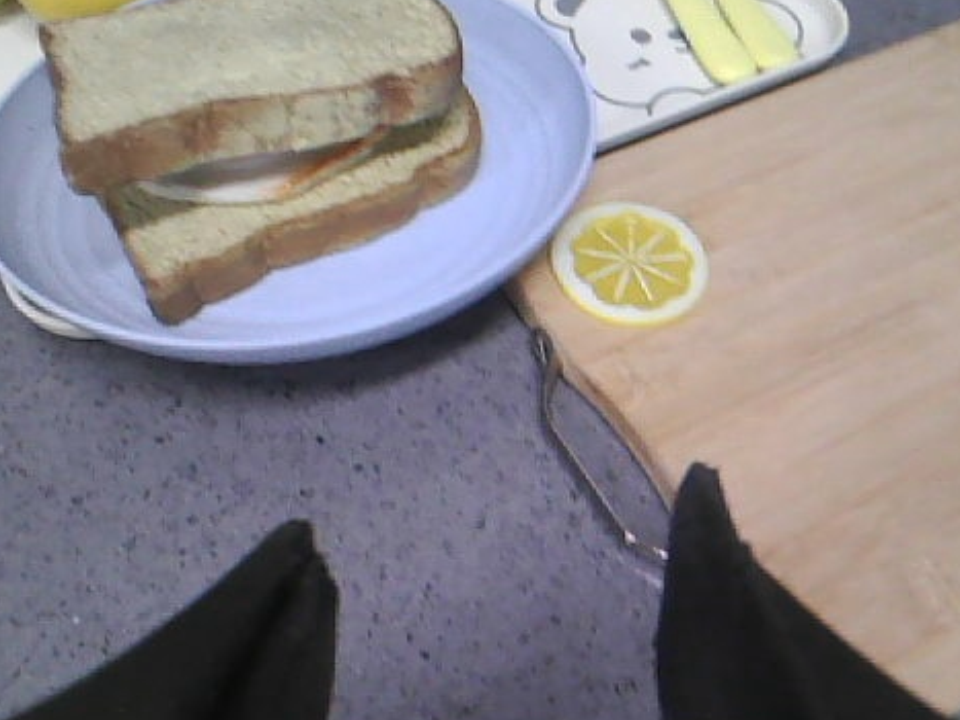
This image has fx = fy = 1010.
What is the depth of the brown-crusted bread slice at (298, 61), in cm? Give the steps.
Physical size ≈ 13.6 cm
Edge pixels: (56, 111), (457, 30)
Apparent size = √((457 - 56)² + (111 - 30)²) = 409 px
Distance from the camera = focal length × physical size / apparent size = 1010 × 13.6 / 409 = 33.6 cm
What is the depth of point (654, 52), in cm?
46.1
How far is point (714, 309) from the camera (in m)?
0.36
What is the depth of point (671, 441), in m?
0.33
